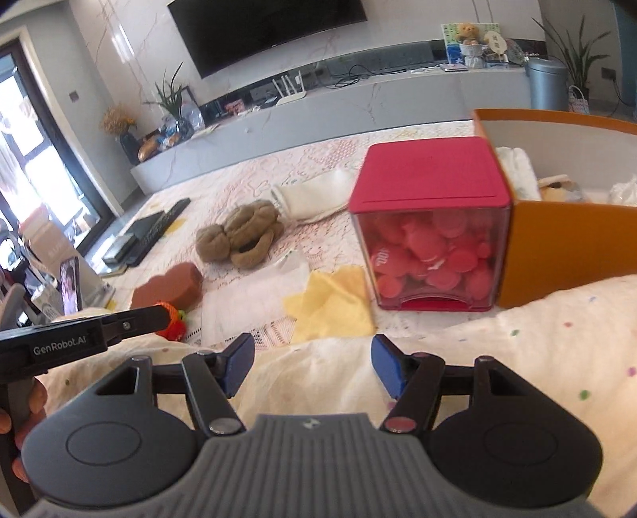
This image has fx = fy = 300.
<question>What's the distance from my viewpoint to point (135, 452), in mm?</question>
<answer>Estimated at 44 mm.</answer>
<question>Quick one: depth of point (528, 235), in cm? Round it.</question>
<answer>Roughly 17 cm from the viewpoint.</answer>
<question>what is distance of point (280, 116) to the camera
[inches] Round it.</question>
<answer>That's 67 in.</answer>
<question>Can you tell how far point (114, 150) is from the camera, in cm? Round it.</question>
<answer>Maybe 215 cm.</answer>
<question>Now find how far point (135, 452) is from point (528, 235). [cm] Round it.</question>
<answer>roughly 23 cm</answer>
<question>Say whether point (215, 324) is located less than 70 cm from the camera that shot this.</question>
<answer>yes</answer>
